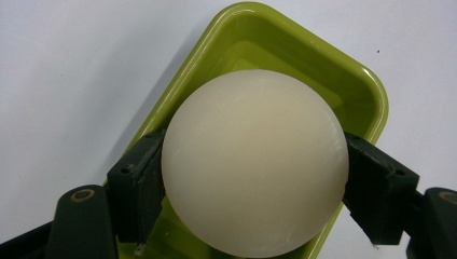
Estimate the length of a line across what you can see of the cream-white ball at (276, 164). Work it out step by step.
True size ≈ 6.2 cm
Edge pixels: (162, 164), (347, 164)
Size in pixels = 347 - 162 = 185 px
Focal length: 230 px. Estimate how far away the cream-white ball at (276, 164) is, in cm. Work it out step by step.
Depth = focal length · true size / size in pixels = 230 · 6.2 / 185 = 7.7 cm
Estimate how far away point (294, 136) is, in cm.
7.3
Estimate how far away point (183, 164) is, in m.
0.075
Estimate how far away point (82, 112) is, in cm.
13.0
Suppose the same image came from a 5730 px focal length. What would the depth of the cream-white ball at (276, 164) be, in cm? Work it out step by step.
Depth = focal length · true size / size in pixels = 5730 · 6.2 / 185 = 192.0 cm
